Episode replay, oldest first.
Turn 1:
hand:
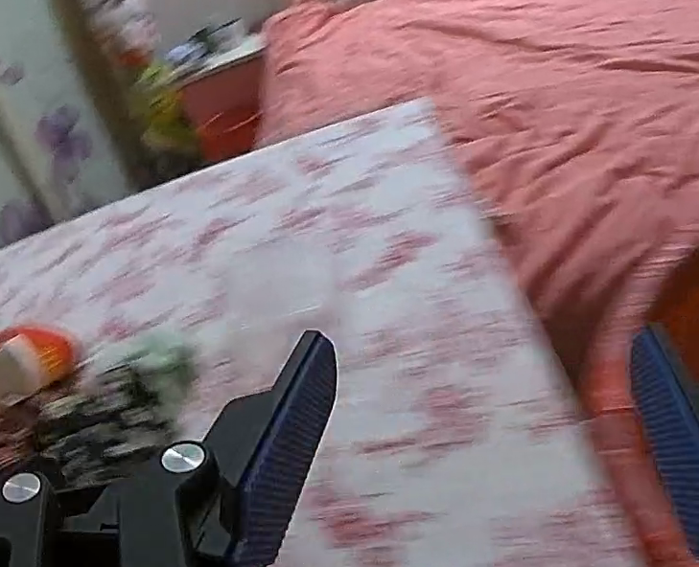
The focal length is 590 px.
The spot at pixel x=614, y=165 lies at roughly 74.2 cm from the camera.
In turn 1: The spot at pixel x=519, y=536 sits 20.1 cm from the camera.
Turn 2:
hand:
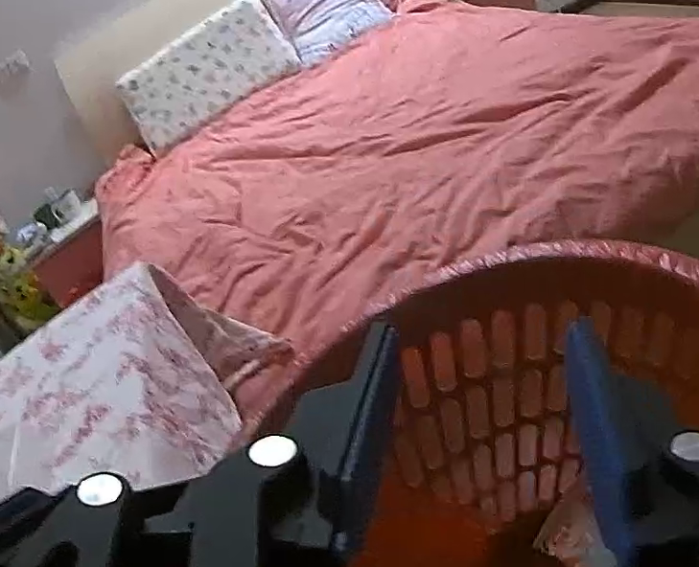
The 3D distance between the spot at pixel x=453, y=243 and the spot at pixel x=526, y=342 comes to 45.9 cm.
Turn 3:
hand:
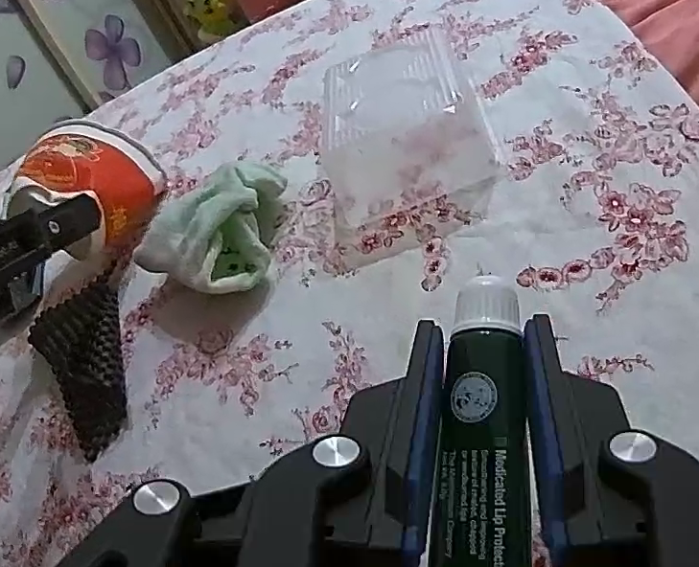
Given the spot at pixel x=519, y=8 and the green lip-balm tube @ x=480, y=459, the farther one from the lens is the spot at pixel x=519, y=8.
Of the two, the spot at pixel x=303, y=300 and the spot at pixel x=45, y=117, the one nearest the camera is the spot at pixel x=303, y=300.
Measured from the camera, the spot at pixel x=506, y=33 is 28.5 cm away.
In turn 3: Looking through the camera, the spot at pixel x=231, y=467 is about 19.3 cm away.
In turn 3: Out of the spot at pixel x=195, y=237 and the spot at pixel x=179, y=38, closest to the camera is the spot at pixel x=195, y=237.
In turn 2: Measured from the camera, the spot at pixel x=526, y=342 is 33.0 cm away.
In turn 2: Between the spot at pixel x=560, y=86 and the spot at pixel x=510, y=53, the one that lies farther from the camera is the spot at pixel x=510, y=53.
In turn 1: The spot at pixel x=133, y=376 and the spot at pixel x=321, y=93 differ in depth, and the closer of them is the spot at pixel x=133, y=376.
